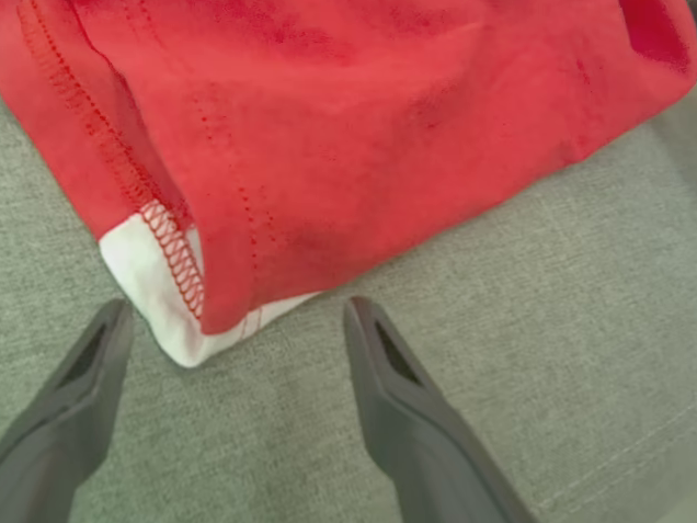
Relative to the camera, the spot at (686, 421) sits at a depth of 177 mm.
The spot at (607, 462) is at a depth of 155 mm.
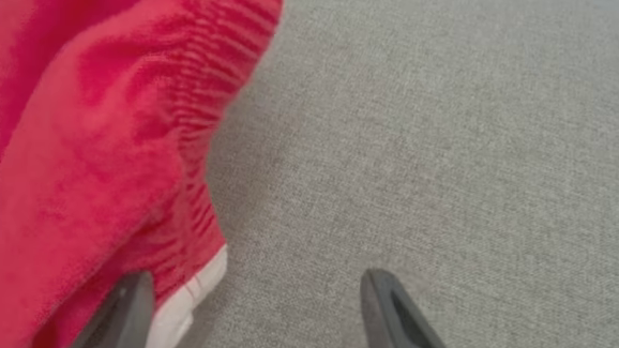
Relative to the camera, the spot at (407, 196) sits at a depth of 174 mm.
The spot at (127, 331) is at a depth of 86 mm.
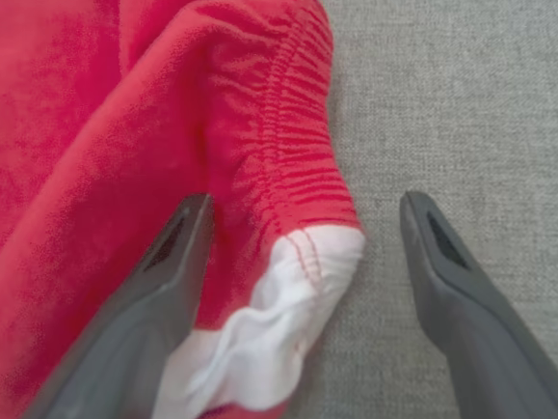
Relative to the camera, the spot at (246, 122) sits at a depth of 108 mm.
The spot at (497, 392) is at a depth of 62 mm.
